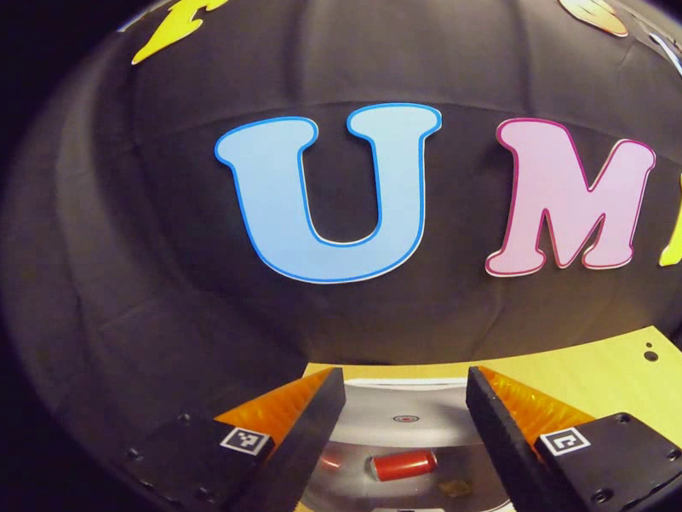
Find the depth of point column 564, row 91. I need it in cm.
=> About 25.3 cm.
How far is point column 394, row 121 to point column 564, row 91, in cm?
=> Straight line: 30.6 cm.
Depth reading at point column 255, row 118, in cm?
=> 35.7 cm or so.
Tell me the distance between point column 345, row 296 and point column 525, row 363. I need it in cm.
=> That's roughly 52.5 cm.
